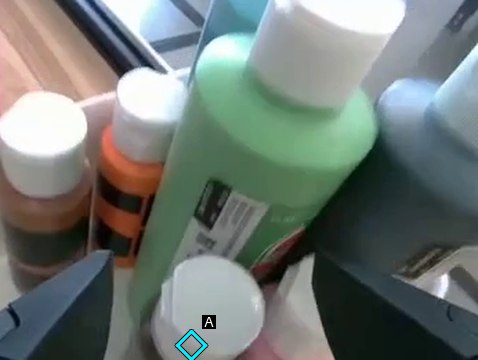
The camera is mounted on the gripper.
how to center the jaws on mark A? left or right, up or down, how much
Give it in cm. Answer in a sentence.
Jog 0.8 centimetres to the left and 1.8 centimetres down.
